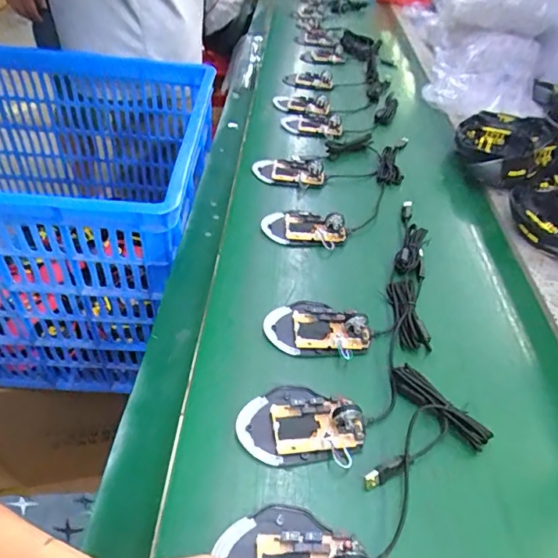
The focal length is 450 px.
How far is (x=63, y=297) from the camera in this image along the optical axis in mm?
630

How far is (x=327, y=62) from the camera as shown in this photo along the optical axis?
1.03 metres

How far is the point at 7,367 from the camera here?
0.75 meters

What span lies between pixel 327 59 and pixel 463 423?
0.90 meters

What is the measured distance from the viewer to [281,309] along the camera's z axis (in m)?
0.50

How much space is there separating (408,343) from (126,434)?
0.29 m

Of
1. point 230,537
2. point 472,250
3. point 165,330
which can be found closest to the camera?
point 230,537

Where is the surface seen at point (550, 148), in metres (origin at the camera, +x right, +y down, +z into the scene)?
(0.460, -0.220, 0.768)

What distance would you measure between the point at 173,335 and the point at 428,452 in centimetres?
26.4

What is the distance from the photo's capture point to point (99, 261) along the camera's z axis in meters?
0.58

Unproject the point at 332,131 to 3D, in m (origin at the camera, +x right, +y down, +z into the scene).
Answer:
(0.094, -0.260, 0.800)

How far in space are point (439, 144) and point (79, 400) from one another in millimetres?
849

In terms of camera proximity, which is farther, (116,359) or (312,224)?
(116,359)

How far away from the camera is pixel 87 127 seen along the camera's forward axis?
910 mm

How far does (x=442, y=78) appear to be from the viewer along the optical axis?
94.6 cm

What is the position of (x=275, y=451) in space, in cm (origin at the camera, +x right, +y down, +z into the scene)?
(-0.3, 14.7, 38.8)

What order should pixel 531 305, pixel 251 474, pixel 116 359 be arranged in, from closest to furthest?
pixel 251 474 → pixel 531 305 → pixel 116 359

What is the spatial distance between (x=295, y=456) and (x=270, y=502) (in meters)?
0.04

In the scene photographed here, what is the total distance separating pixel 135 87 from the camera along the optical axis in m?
0.86

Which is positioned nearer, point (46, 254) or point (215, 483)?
point (215, 483)

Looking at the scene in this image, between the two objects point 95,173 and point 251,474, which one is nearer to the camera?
point 251,474

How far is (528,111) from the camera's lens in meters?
0.93

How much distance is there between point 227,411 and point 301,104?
0.64m
